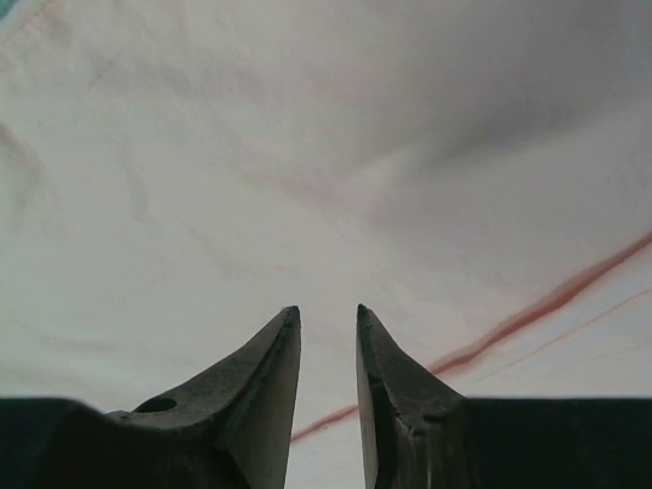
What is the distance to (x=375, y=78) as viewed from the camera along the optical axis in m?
0.174

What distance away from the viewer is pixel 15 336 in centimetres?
26.1

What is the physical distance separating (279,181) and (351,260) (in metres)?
0.046

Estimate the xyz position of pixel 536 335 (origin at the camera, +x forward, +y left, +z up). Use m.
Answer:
(0.214, -0.097, -0.042)

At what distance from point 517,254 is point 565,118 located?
57 millimetres

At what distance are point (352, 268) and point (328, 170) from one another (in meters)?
0.046

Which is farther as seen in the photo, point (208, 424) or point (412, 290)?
point (412, 290)

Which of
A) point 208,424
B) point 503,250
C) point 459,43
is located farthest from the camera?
point 503,250

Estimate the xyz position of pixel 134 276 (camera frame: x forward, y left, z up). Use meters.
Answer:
(0.231, 0.092, -0.015)

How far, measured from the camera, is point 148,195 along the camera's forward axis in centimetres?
21.0

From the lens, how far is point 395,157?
0.186 metres

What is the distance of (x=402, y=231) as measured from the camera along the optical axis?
200 millimetres

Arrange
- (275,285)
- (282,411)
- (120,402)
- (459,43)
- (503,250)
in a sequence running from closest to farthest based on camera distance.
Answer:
(282,411), (459,43), (503,250), (275,285), (120,402)

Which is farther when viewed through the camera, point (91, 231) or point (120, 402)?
point (120, 402)

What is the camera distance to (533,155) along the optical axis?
17.8 centimetres

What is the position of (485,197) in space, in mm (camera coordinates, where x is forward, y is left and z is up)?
(188, -63, 19)

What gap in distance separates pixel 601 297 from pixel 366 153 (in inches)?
4.71

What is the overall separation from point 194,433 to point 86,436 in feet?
0.060

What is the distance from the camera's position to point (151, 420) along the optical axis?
2.62 inches

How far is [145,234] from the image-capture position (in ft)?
0.719

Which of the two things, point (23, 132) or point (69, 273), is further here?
point (69, 273)

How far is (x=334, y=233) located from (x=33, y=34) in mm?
138

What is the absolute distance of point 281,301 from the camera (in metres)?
0.225
